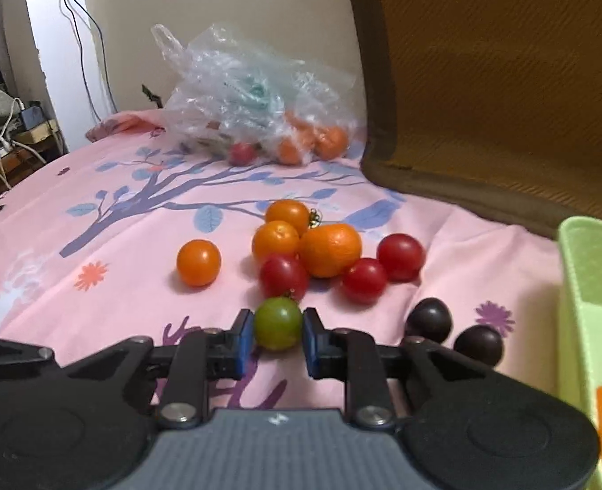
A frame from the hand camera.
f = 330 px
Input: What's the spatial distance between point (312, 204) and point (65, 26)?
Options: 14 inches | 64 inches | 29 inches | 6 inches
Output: 29 inches
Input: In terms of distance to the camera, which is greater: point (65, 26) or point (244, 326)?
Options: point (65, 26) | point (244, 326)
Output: point (65, 26)
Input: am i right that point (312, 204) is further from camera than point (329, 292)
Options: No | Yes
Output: Yes
